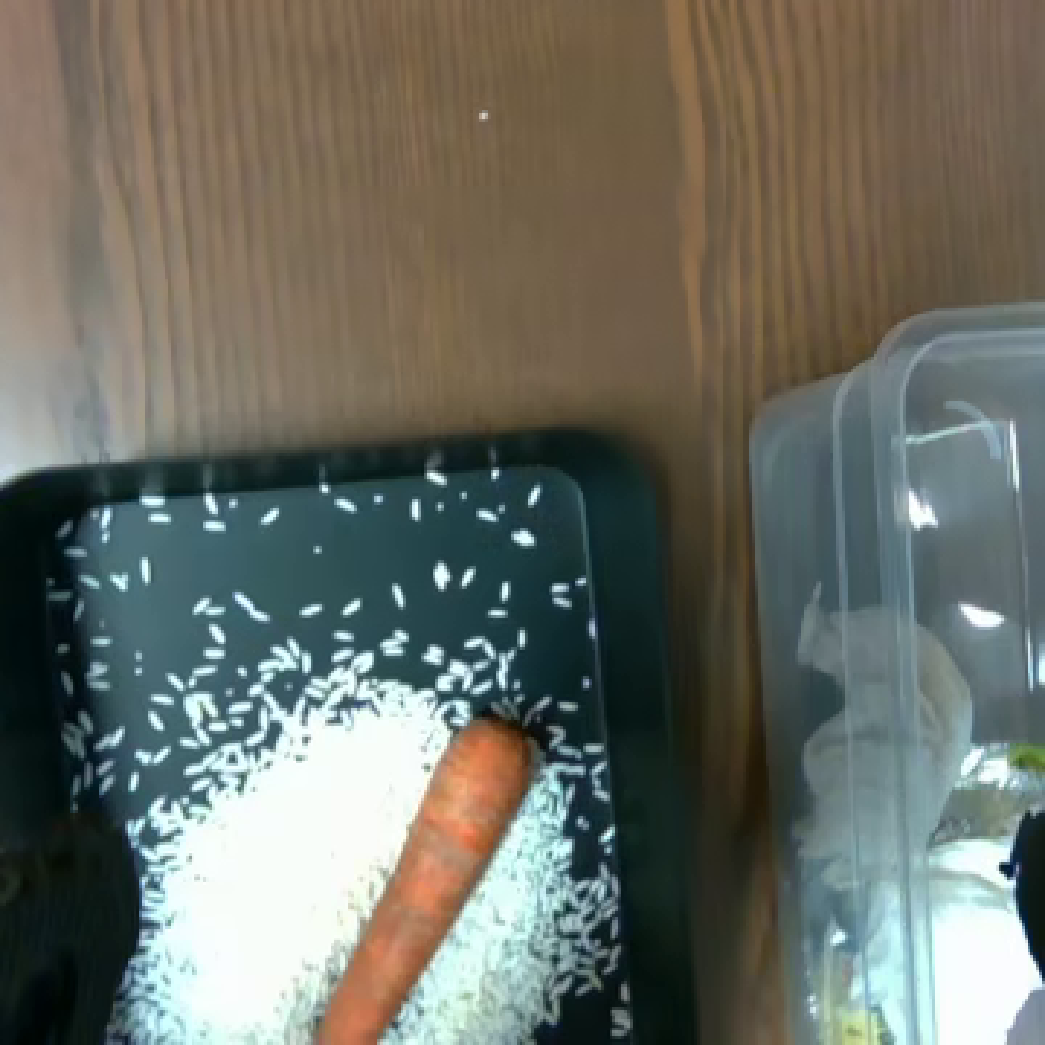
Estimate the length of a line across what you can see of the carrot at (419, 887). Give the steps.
Real span ≈ 2.4 cm
Opposite edges: (392, 875), (463, 907)
Span in the image = √((463 - 392)² + (907 - 875)²) = 78 px
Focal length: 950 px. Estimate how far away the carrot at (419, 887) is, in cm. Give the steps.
Depth = focal length × real span / span in the image = 950 × 2.4 / 78 = 29.2 cm
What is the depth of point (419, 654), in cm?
30.4
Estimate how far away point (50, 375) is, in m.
0.275
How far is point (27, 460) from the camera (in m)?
0.273
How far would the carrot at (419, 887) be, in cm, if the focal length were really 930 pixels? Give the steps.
Depth = focal length × real span / span in the image = 930 × 2.4 / 78 = 28.6 cm
